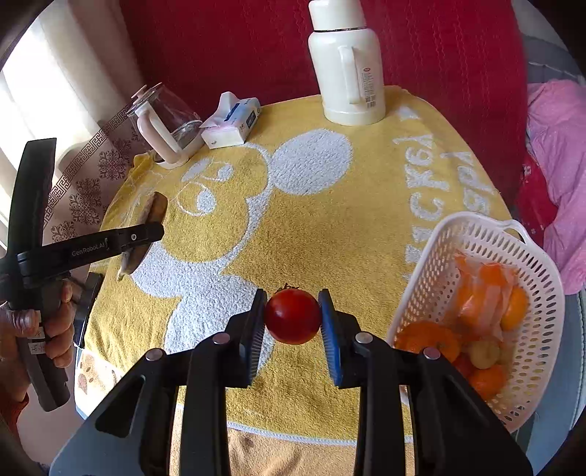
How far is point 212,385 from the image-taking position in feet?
0.169

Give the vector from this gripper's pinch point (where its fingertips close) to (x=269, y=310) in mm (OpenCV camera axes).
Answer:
(-11, -2, -23)

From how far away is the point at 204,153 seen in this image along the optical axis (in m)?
0.450

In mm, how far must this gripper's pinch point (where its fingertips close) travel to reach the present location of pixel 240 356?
62

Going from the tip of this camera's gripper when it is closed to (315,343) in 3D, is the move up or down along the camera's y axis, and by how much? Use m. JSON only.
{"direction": "down", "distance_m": 0.063}

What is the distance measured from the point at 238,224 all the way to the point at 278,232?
0.207ft

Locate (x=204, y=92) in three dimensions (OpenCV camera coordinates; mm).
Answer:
(-371, -642, 777)

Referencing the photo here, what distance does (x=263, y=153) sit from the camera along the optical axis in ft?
1.238

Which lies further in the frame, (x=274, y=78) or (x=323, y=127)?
(x=274, y=78)

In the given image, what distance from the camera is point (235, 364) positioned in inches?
2.67

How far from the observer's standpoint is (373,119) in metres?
0.349

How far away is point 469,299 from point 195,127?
0.606 metres

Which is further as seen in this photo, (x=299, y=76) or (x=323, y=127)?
(x=299, y=76)

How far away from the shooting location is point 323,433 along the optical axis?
14.7 cm

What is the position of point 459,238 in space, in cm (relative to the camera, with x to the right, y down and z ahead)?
(15.4, -0.2, 16.4)

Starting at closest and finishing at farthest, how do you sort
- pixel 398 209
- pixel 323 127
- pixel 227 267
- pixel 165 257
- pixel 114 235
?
1. pixel 114 235
2. pixel 398 209
3. pixel 227 267
4. pixel 165 257
5. pixel 323 127

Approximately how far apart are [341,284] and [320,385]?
10.5 centimetres

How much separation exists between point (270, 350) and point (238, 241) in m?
0.147

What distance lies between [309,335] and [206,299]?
0.193 meters

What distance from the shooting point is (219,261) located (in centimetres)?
28.5

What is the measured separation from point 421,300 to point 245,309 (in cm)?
18.1

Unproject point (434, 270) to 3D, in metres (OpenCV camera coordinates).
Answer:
(0.128, 0.026, 0.169)

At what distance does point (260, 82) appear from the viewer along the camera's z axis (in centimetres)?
72.3

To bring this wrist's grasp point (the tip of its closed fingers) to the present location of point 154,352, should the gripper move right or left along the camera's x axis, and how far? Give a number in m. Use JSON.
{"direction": "left", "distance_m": 0.050}

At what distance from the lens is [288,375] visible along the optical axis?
0.190m

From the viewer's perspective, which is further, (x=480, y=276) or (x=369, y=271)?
(x=369, y=271)

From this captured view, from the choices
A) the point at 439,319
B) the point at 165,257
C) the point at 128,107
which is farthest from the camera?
the point at 128,107
